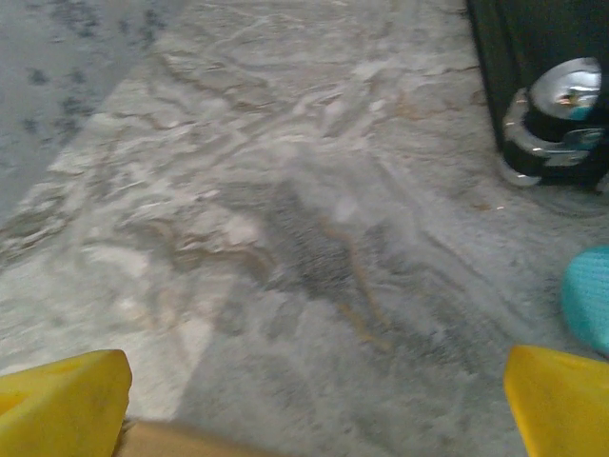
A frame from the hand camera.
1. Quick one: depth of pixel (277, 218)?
19.1 cm, roughly.
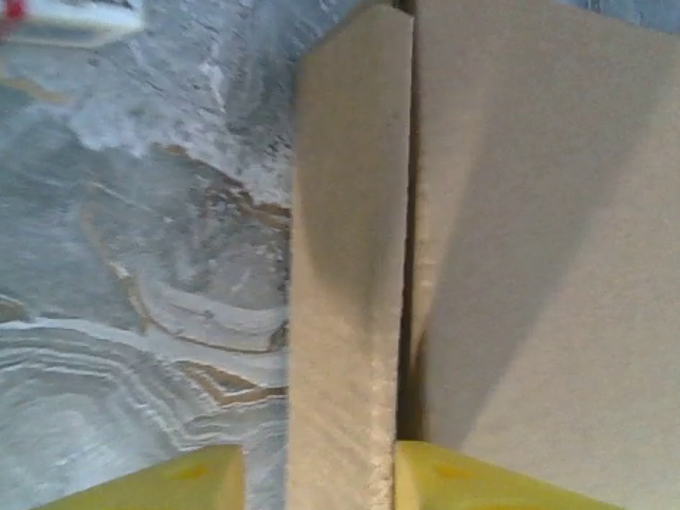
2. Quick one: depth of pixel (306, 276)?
12.0 cm, roughly.
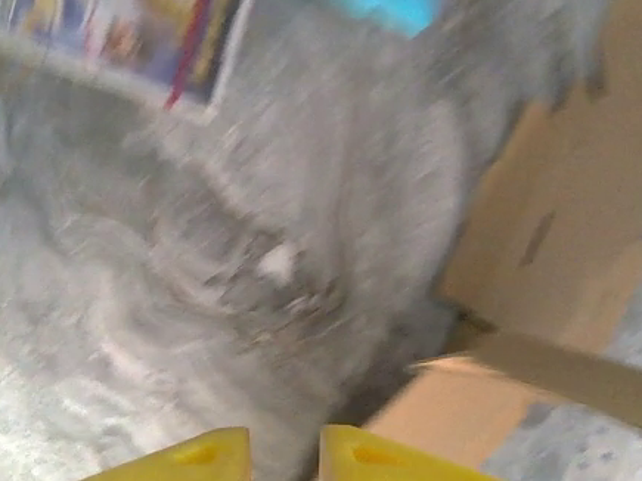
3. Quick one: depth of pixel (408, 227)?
32.1 cm, roughly.
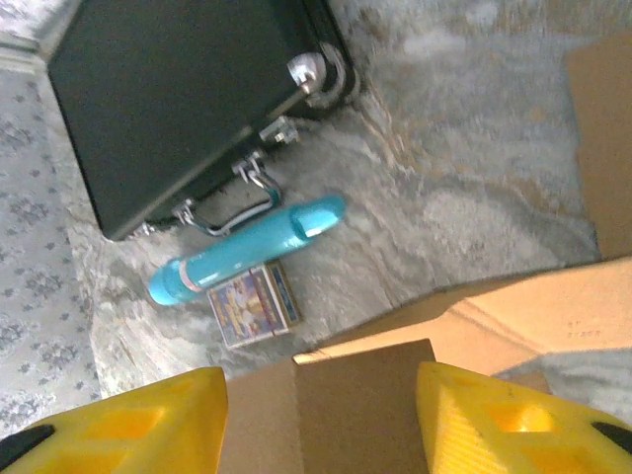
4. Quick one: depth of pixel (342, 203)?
27.7 cm, roughly.
